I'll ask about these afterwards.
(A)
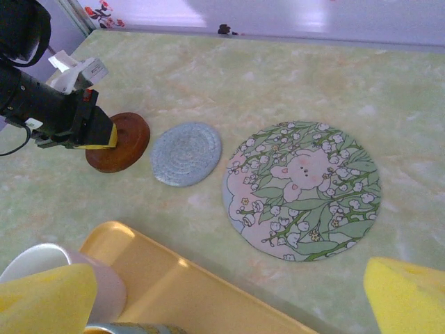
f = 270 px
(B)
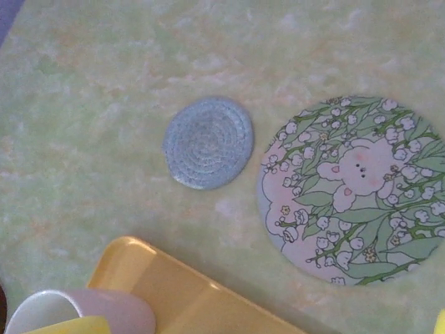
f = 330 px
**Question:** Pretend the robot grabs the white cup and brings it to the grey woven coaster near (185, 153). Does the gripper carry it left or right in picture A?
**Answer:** right

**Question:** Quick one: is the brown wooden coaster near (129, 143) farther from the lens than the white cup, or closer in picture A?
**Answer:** farther

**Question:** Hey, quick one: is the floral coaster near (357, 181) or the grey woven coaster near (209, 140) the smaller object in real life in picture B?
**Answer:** the grey woven coaster

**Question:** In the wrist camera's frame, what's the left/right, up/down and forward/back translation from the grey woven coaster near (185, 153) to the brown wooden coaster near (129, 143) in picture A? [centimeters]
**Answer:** left: 9.1 cm, up: 1.8 cm, forward: 3.0 cm

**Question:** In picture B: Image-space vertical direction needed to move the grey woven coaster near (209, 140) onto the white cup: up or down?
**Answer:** down

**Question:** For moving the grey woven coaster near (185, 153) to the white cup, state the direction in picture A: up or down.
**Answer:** down

